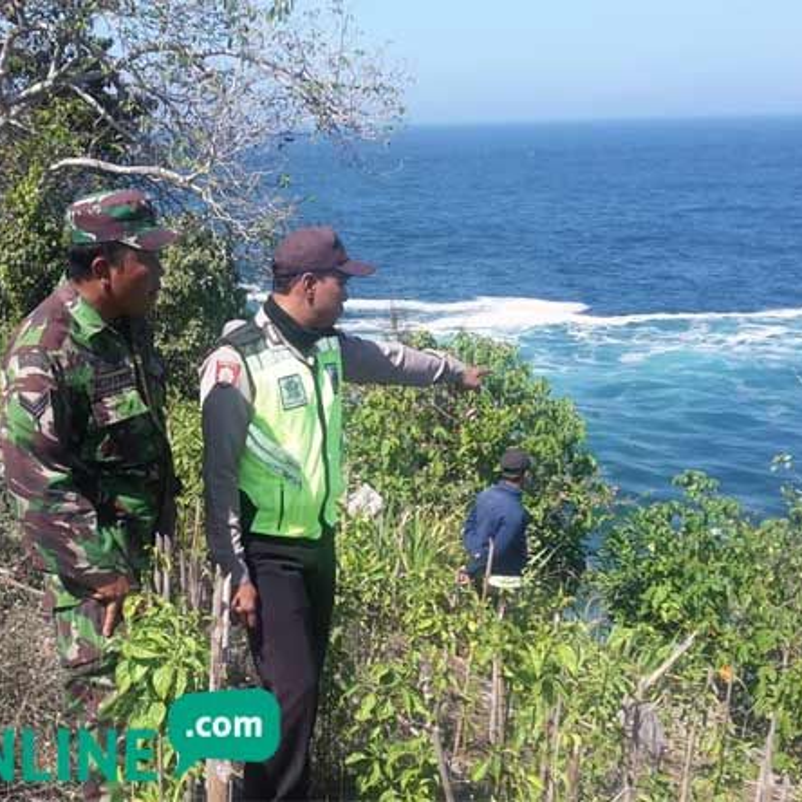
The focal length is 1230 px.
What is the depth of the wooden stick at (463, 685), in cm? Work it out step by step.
Edge pixels: (461, 655), (459, 758)
True span ~ 32.9 cm
Apparent span = sqrt((461 - 459)**2 + (758 - 655)**2) = 103 px
Distance = focal length * true span / apparent span = 1230 * 32.9 / 103 = 392.9 cm
